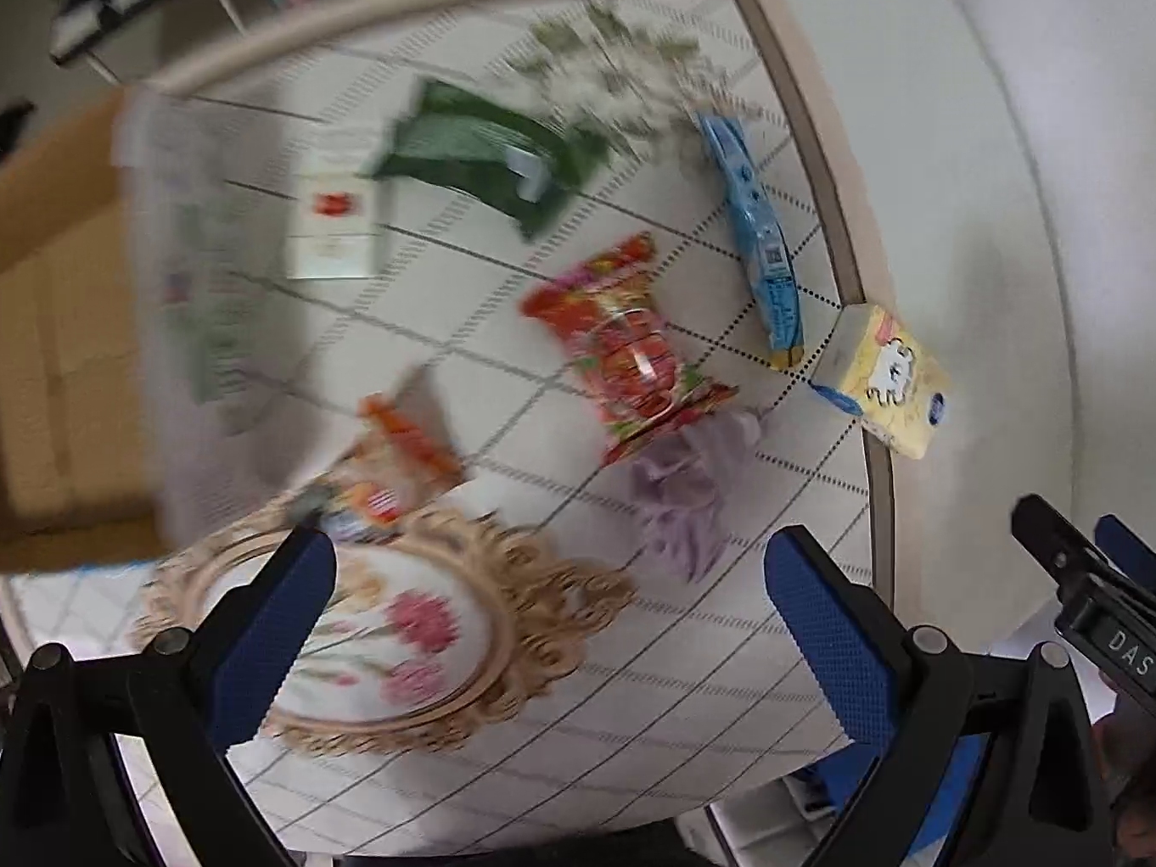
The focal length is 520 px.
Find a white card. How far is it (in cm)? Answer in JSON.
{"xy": [333, 222], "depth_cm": 28.1}
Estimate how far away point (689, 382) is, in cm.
27.6
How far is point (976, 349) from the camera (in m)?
0.317
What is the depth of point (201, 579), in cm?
28.1
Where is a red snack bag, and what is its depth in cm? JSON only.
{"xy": [625, 346], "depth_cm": 27.1}
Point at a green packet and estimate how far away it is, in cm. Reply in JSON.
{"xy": [490, 151], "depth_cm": 25.2}
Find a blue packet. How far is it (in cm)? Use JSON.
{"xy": [758, 236], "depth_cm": 28.1}
